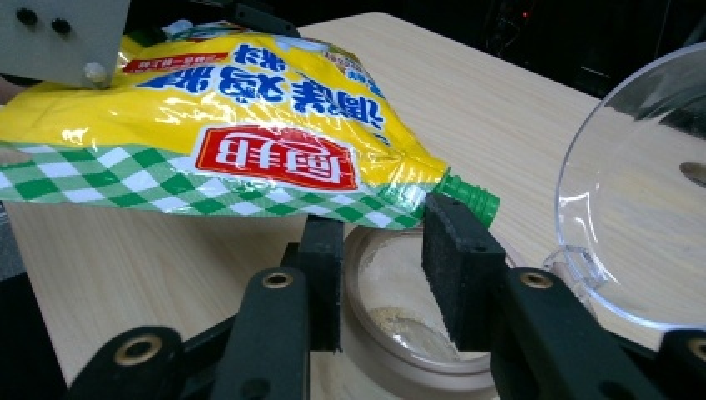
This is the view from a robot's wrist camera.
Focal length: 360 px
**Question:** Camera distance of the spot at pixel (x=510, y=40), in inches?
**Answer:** 72.6in.

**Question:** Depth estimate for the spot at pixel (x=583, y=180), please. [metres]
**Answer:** 0.139m.

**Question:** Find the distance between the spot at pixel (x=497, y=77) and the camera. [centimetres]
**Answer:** 50.3cm.

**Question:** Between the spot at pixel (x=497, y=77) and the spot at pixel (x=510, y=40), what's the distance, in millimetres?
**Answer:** 1606mm.

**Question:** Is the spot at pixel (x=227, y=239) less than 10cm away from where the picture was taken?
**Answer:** No.

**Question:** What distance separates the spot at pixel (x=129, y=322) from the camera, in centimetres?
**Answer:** 21.3cm.

